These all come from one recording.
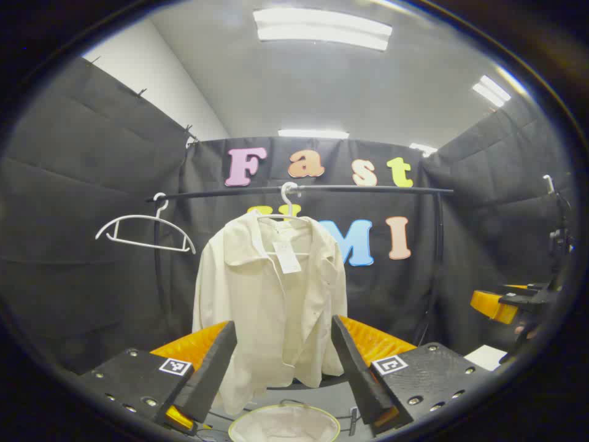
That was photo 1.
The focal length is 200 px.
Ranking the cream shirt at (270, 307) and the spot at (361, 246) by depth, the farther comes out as the spot at (361, 246).
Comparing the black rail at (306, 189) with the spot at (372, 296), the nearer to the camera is the black rail at (306, 189).
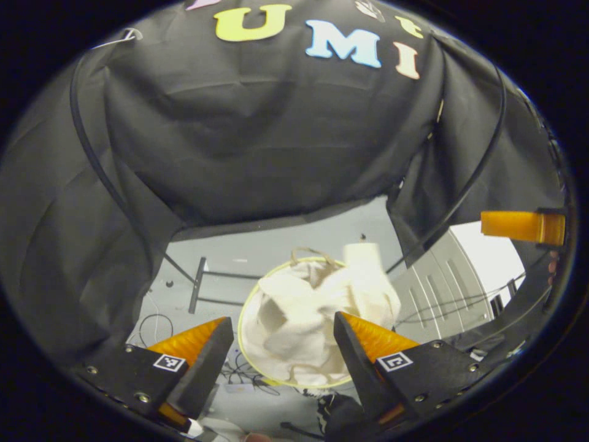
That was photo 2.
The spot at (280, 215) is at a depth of 1.168 m.
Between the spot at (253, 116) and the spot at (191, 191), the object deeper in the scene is the spot at (191, 191).
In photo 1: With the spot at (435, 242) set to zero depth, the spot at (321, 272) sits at -0.601 m.
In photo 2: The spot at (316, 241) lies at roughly 1.171 m from the camera.
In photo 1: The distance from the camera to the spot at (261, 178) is 1.265 m.
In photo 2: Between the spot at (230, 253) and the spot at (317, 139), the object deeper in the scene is the spot at (230, 253).
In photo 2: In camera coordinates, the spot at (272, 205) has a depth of 1.081 m.
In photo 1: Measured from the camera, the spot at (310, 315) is 0.451 m away.
